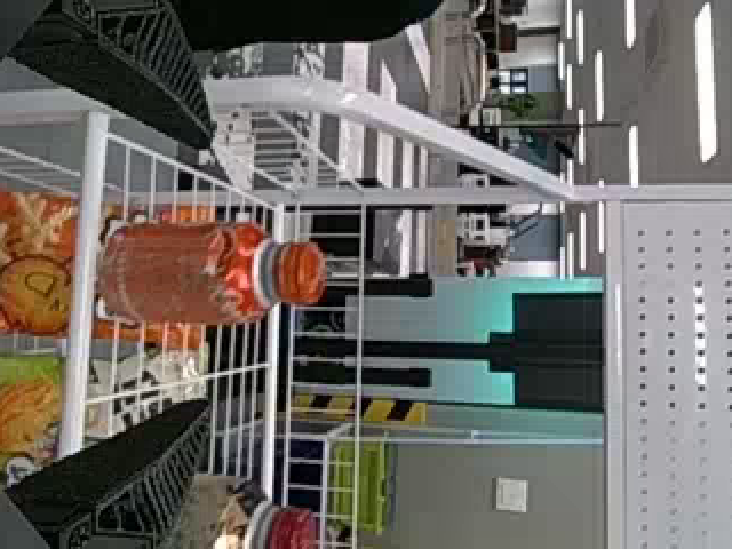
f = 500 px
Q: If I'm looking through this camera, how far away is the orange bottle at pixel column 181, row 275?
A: It's roughly 0.294 meters from the lens.
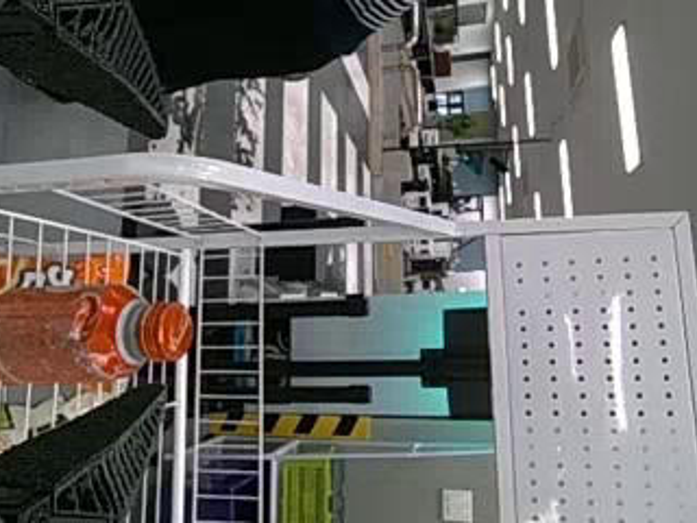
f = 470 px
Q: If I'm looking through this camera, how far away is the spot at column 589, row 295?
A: It's roughly 0.450 meters from the lens.
